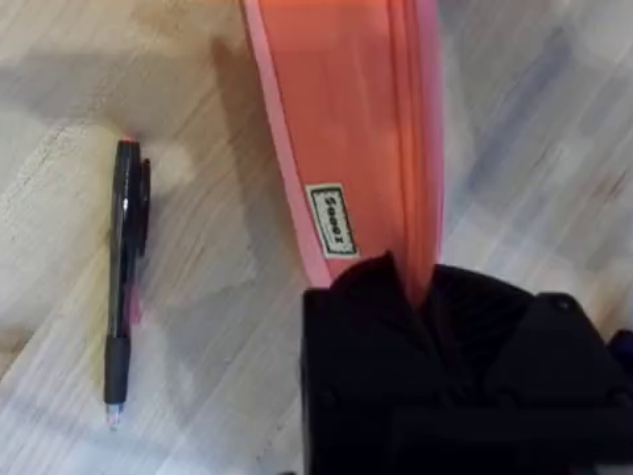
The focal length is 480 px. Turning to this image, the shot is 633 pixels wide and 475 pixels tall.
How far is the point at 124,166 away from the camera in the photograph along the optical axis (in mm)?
217

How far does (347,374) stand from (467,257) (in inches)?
8.14

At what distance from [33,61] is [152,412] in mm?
178

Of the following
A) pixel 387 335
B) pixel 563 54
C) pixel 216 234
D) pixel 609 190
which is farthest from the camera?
pixel 609 190

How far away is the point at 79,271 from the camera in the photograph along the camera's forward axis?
22.5 centimetres

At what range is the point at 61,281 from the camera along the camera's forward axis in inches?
8.79

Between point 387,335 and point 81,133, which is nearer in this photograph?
point 387,335

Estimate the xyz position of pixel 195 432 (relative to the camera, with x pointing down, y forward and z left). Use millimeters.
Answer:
(105, 256, 65)

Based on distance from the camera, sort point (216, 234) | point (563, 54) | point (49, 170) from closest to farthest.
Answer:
point (49, 170), point (216, 234), point (563, 54)

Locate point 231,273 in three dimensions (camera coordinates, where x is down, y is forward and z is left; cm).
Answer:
(1.9, 25.1, 4.5)

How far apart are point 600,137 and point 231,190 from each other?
244 mm

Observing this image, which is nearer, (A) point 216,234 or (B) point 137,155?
(B) point 137,155

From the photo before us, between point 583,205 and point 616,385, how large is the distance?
0.820 ft

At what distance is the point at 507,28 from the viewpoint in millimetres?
286

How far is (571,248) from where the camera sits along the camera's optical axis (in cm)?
32.7

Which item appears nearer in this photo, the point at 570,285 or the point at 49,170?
the point at 49,170

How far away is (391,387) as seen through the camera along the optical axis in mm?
110

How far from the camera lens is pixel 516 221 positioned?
30.8 cm

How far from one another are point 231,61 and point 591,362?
19.9 centimetres

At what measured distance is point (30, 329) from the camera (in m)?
0.22

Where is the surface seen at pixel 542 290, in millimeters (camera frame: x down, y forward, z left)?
(35, 323, -148)

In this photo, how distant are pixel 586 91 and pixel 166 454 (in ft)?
1.08

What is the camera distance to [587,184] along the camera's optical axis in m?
0.32
